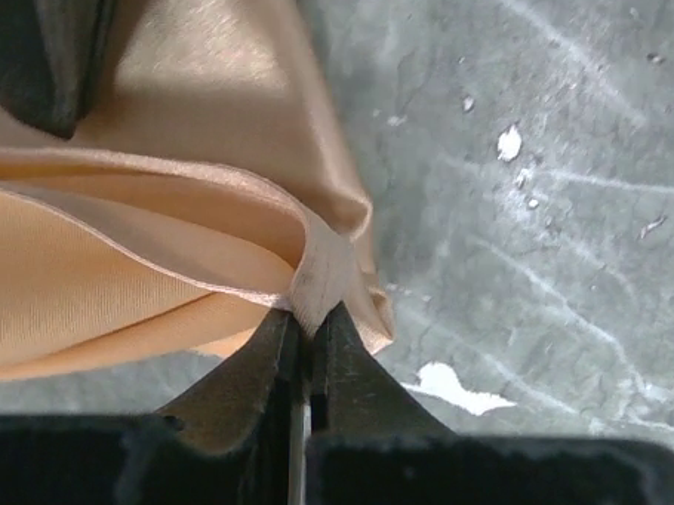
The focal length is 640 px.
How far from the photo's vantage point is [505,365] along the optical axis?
19.6 centimetres

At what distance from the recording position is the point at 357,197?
0.537ft

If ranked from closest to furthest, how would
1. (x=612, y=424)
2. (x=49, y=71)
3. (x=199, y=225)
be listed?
(x=49, y=71) < (x=199, y=225) < (x=612, y=424)

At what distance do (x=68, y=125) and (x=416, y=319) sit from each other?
106 millimetres

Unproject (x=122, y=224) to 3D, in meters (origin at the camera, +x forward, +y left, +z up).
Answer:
(0.161, 0.054, 0.007)

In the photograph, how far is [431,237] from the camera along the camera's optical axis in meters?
0.173

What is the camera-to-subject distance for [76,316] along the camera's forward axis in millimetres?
175

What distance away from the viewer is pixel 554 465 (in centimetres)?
3.3

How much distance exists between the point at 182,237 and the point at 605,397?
0.139 m

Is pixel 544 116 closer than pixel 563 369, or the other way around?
pixel 544 116

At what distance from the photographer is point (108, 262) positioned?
0.169 metres

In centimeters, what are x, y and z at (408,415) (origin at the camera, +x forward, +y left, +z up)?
(8.1, -0.9, -2.1)

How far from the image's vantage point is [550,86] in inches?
5.90

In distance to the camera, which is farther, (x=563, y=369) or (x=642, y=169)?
(x=563, y=369)

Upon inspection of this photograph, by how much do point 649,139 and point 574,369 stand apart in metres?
0.076

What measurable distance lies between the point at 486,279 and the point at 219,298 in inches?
2.91

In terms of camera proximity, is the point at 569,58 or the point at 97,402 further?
the point at 97,402

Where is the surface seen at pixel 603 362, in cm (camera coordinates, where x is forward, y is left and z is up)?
(19.5, -8.1, -3.3)

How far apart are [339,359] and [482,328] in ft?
0.319

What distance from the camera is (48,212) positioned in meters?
0.161

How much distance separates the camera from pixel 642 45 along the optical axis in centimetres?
14.4

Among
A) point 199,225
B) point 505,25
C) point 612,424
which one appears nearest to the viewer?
point 505,25

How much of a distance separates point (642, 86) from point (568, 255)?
0.048 metres
